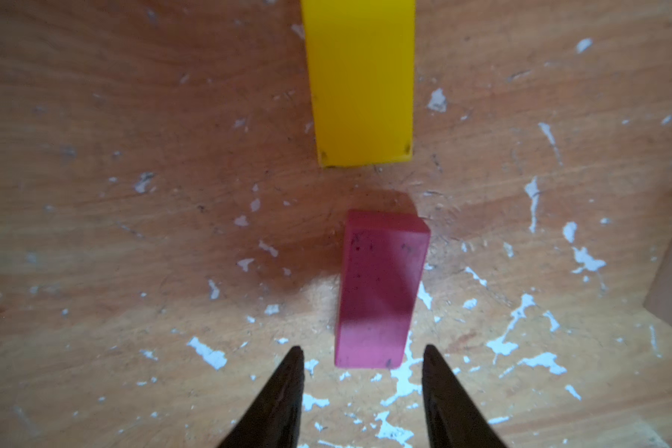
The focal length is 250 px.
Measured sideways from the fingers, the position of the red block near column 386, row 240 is 0.3 in to the right.
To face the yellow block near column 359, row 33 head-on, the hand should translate 0.0 in to the left and 3.9 in up.
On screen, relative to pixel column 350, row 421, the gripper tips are higher.
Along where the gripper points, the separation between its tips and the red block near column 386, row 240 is 0.3 in.
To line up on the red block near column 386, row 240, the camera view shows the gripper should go up.
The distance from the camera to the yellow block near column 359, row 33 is 2.5 in.
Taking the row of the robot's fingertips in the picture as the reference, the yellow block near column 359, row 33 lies above it.
